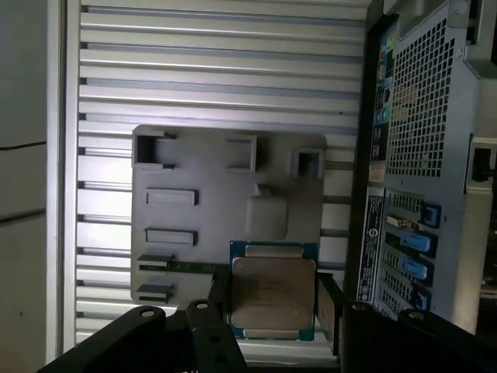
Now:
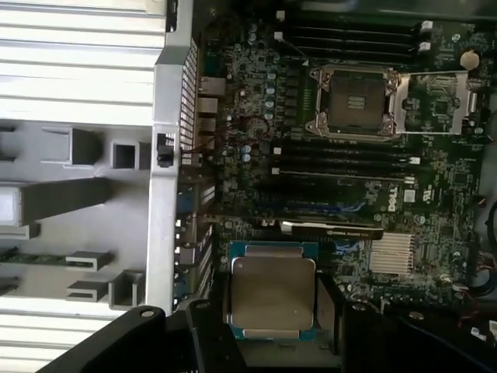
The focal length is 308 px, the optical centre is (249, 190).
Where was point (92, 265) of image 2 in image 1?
hidden
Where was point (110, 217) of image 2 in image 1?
hidden
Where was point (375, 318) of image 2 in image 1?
on the gripper
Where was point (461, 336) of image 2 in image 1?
on the gripper
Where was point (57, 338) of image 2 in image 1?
hidden
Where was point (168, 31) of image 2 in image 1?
[466, 44]
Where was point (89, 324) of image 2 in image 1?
hidden
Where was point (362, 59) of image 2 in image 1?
out of view
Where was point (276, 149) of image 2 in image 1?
hidden
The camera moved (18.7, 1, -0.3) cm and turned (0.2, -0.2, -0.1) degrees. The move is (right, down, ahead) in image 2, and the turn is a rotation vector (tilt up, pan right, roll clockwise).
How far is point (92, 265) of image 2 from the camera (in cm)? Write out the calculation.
In image 1: hidden, so can't triangulate
Depth ≈ 34.2 cm
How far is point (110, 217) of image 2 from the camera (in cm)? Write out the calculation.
In image 1: hidden, so can't triangulate
Depth ≈ 35.5 cm
